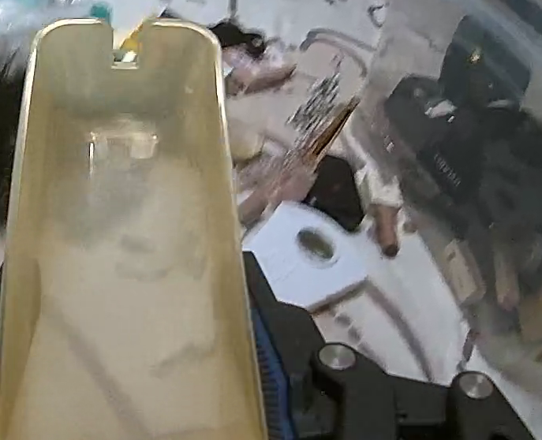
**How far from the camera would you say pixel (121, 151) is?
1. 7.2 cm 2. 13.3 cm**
2

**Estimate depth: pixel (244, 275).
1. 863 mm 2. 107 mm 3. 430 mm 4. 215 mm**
2

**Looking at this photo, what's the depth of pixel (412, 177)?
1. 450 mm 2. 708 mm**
1

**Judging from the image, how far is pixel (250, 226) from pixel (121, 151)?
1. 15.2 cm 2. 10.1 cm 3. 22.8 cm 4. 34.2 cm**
3

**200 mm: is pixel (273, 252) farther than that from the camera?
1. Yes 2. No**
1

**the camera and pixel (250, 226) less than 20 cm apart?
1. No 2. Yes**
1

